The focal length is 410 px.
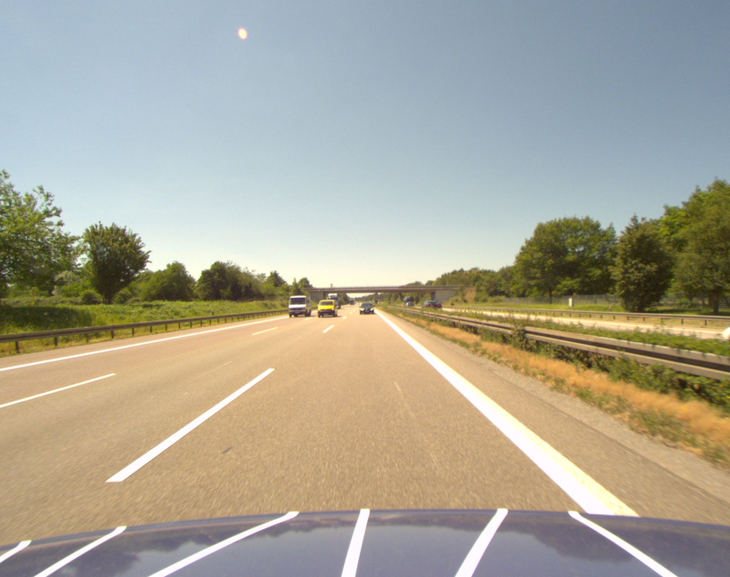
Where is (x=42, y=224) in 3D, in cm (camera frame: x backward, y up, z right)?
(-2446, 374, -1918)

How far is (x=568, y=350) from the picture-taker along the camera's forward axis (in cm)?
818

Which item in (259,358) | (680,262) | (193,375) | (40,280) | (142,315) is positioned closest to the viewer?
(193,375)

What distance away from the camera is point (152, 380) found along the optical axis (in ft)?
30.7

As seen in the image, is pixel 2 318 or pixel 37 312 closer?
pixel 2 318

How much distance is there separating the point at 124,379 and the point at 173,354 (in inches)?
189

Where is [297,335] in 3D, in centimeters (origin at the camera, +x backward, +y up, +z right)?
(-2062, -244, -342)

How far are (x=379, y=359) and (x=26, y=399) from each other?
7.88 metres

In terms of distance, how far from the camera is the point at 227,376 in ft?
31.2

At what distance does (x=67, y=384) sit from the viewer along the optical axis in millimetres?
9120

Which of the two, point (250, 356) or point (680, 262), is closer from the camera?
point (250, 356)

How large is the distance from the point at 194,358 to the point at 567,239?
77.4 m

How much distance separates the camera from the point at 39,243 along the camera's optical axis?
23.5 metres

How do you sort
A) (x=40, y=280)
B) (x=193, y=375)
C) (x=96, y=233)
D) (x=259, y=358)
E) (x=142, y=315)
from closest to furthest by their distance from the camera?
(x=193, y=375) < (x=259, y=358) < (x=40, y=280) < (x=142, y=315) < (x=96, y=233)

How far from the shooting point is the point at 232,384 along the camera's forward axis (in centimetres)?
836

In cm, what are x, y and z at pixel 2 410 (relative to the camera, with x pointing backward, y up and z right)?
(-689, -211, -622)

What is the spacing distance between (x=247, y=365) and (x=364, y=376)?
4.00 m

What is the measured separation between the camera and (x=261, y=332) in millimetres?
23207

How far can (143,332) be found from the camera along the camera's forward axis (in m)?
26.0

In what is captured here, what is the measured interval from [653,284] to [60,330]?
45.6 meters

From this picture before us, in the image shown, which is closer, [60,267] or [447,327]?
[447,327]

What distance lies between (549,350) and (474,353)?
120 inches

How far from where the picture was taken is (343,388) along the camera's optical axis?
7735 mm
